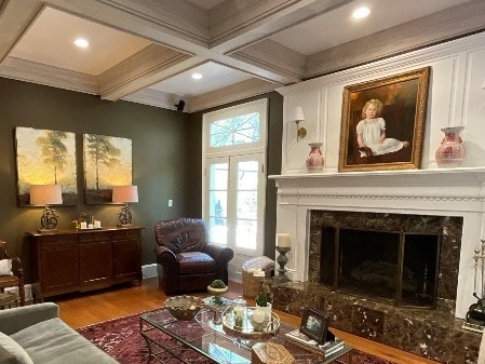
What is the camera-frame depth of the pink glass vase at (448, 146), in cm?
296.9
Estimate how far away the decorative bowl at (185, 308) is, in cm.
264.1
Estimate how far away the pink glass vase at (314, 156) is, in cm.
395.3
